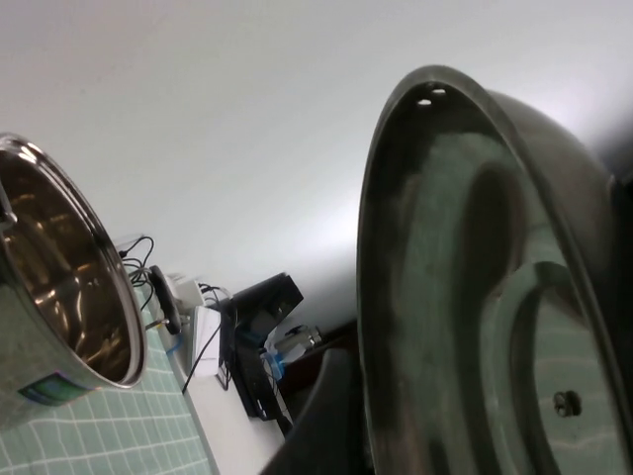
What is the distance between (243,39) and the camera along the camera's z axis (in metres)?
0.64

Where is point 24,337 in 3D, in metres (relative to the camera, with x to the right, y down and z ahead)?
(-0.190, 0.061, 0.397)

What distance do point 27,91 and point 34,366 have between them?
12.17 inches

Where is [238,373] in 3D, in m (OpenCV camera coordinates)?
(-0.160, 0.278, 1.296)

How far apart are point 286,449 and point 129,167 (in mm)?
742

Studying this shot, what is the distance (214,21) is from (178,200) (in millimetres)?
337

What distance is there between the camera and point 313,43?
27.24 inches

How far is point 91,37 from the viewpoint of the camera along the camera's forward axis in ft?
1.82

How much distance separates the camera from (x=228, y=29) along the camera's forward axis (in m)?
0.62

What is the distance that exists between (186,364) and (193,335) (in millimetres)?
52

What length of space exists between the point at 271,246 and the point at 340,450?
108.8cm

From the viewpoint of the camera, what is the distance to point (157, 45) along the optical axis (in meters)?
0.60

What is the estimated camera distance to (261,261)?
118.8 centimetres

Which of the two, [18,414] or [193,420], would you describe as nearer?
[18,414]

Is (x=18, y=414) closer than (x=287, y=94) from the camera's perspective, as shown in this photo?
Yes

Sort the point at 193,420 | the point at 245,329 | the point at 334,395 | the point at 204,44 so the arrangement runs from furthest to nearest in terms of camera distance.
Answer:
the point at 245,329 > the point at 193,420 > the point at 204,44 > the point at 334,395

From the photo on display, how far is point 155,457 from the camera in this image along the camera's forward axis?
796 millimetres

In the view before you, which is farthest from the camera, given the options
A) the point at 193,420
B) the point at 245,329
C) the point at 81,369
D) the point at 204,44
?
the point at 245,329

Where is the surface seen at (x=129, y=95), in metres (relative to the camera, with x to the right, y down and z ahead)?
(-0.198, -0.162, 0.650)

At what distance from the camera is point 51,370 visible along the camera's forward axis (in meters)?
0.41

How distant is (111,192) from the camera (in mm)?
805

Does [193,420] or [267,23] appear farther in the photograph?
[193,420]

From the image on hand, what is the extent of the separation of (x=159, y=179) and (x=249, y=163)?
13.1 cm
